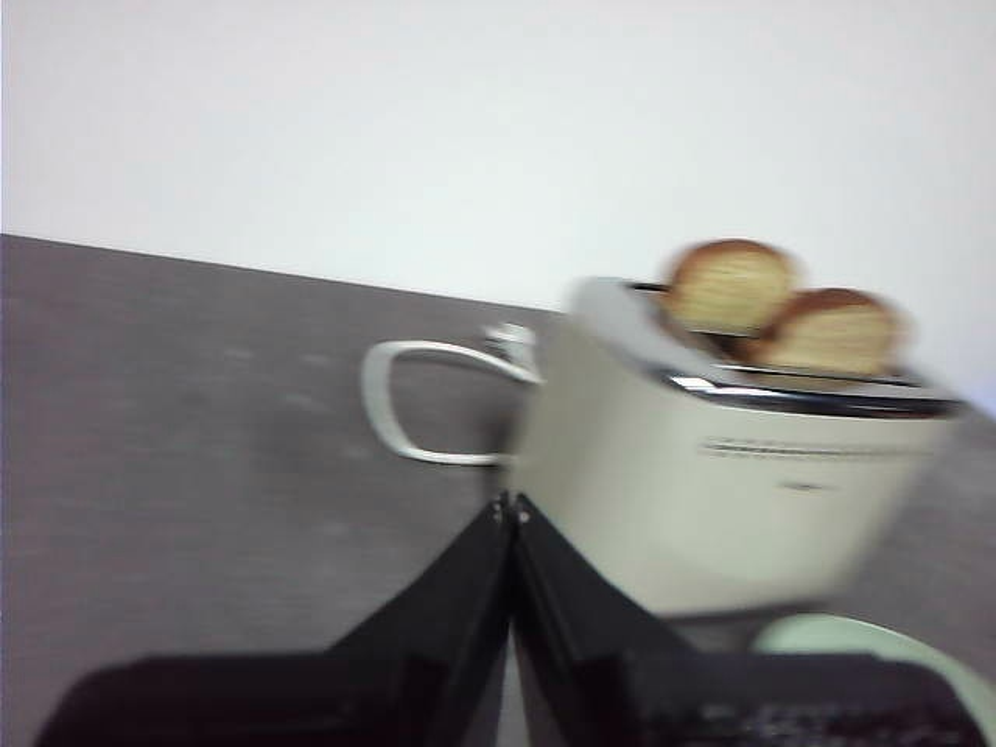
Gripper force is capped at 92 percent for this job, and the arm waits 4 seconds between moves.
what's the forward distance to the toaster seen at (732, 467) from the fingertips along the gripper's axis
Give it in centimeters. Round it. About 22 centimetres, forward only.
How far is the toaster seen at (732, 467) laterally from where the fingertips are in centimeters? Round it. Around 12 centimetres to the right.
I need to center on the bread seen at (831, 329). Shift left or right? Right, that's it.
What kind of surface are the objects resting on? A dark grey tabletop
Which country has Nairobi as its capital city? Kenya
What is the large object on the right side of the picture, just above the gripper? It is a cream-coloured toaster with a shiny metal top edge.
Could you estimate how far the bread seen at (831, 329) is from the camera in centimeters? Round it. Depth: 39 centimetres.
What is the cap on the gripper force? 92 percent
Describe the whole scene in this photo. A cream toaster holding two slices of bread stands on a dark grey surface in front of a plain white background, with a white cord looping out to its left. A pale green rounded object is partly visible at the lower right. Dark gripper fingers reach in from the bottom, and parts of the picture are blurred.
